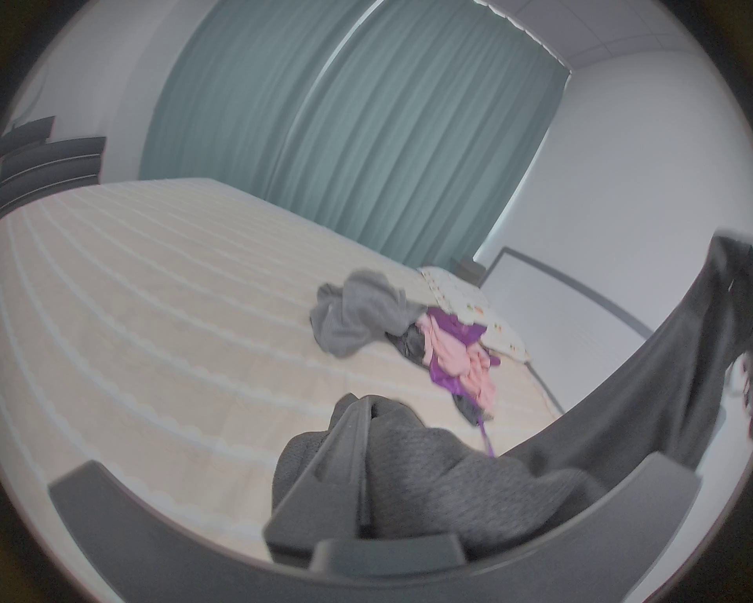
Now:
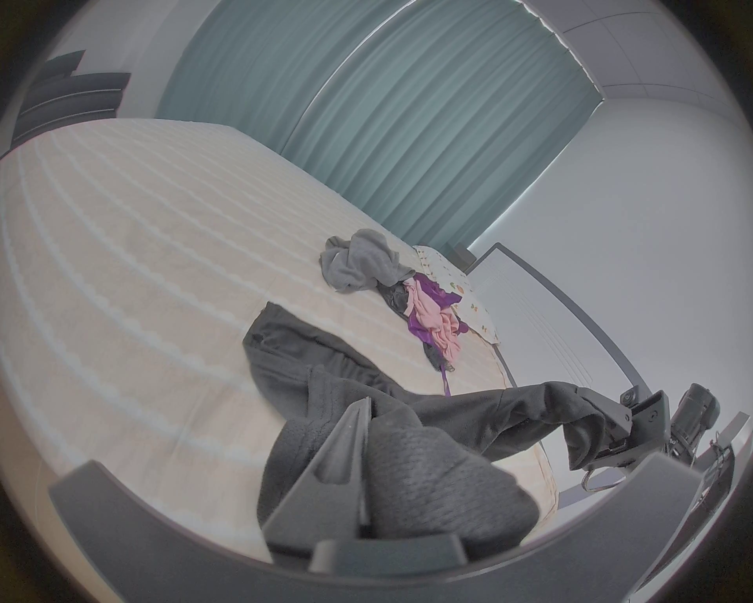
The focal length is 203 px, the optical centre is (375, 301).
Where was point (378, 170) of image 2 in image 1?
[367, 196]
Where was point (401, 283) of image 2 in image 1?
[414, 325]
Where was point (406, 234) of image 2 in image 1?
[408, 257]
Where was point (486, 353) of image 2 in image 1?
[520, 376]
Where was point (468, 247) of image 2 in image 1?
[474, 258]
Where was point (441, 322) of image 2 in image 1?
[468, 363]
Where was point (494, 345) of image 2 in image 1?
[527, 363]
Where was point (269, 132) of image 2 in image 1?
[251, 176]
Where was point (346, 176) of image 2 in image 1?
[335, 207]
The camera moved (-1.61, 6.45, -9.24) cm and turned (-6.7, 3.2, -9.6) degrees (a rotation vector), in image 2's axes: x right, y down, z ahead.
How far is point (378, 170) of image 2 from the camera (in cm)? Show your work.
In image 1: (367, 196)
Lens distortion: too large to triangulate
Depth ≈ 136.8 cm
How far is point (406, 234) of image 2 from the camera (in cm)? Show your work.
In image 1: (408, 257)
Lens distortion: small
Without the rotation = (408, 257) rotated by (6.7, -3.2, 9.6) degrees = (406, 237)
Parallax in y = 237 − 234 = 3 px, too small to triangulate
Depth ≈ 166.7 cm
